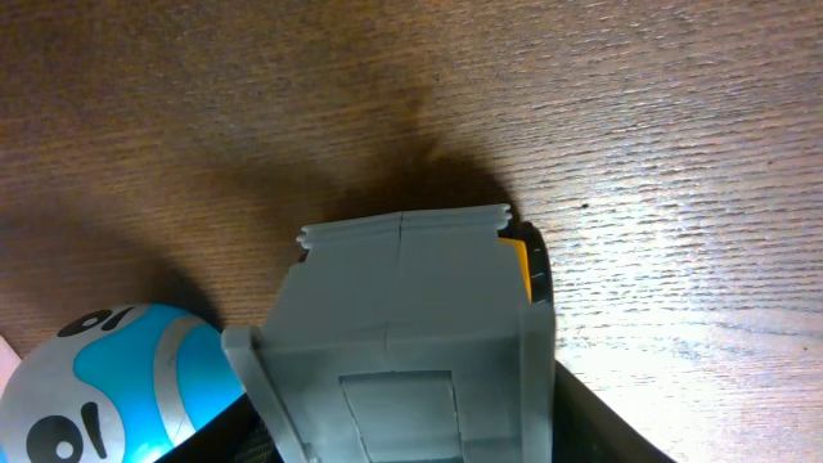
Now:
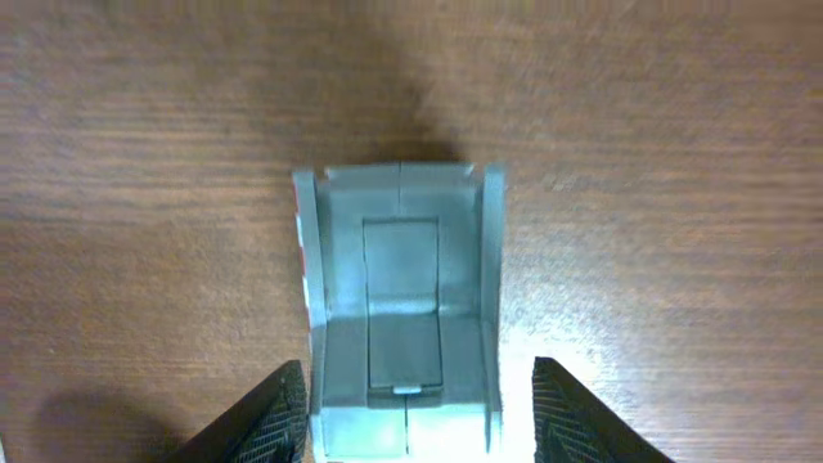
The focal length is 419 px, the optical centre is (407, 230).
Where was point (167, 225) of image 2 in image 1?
out of view
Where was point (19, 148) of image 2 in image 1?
out of view
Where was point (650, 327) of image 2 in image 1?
out of view
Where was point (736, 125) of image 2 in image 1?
out of view
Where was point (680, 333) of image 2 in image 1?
out of view
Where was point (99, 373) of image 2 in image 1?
[23, 179]
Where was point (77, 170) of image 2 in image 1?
out of view
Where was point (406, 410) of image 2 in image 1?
out of view
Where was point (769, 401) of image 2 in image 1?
out of view
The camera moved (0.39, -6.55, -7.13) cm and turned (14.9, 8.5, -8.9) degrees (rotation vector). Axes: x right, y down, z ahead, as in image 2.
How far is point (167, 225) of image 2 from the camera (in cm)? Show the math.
Same point in image 1: out of view, so can't triangulate
Depth by eye ≈ 15.9 cm
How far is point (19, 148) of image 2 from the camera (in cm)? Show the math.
Same point in image 1: out of view, so can't triangulate
Depth by eye ≈ 15.0 cm
